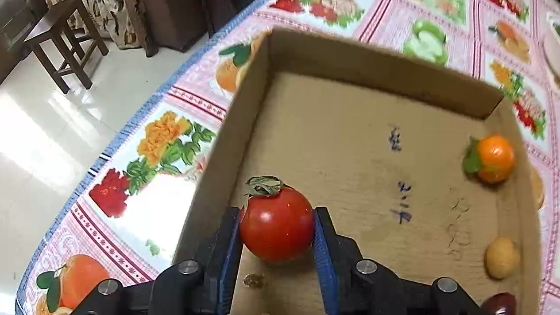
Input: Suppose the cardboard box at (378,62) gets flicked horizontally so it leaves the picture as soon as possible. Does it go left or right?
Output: right
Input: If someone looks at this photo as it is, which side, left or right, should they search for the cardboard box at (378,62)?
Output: right
